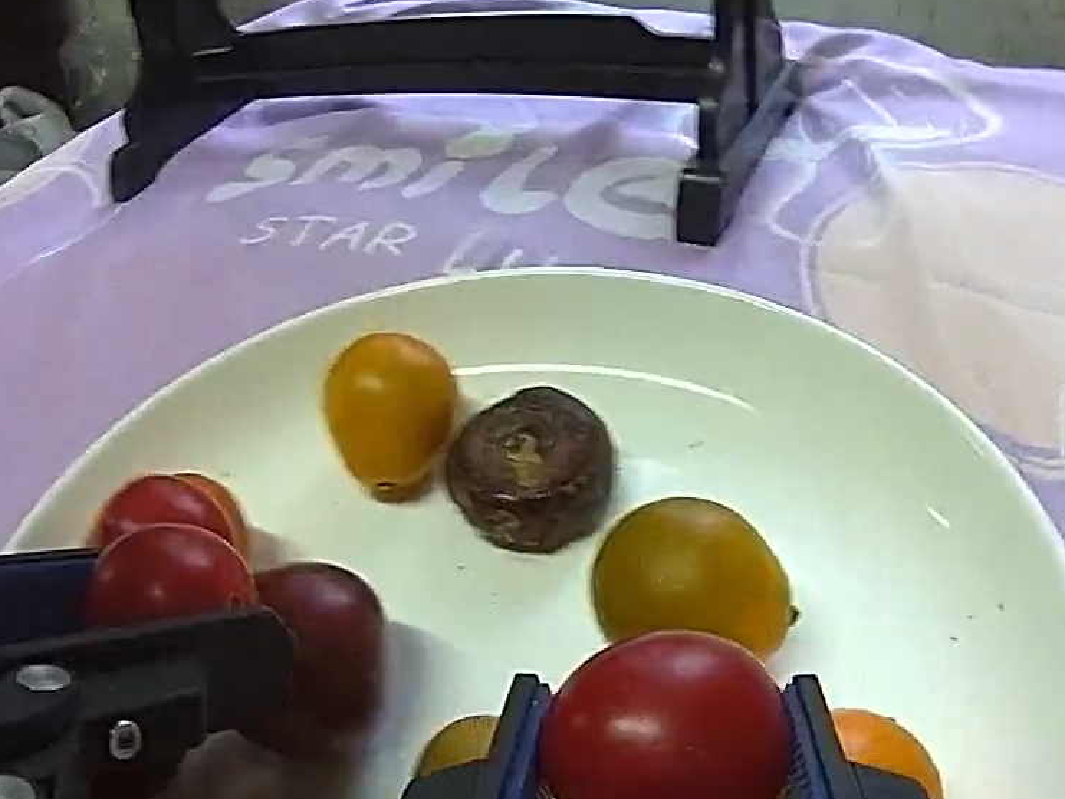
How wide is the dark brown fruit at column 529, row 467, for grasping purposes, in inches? 1.6 inches
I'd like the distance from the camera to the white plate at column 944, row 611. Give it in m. 0.193 metres
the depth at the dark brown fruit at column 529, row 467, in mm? 211 millimetres
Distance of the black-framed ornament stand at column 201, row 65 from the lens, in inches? 17.2 inches
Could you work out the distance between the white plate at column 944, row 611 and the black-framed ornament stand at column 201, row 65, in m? 0.505 metres
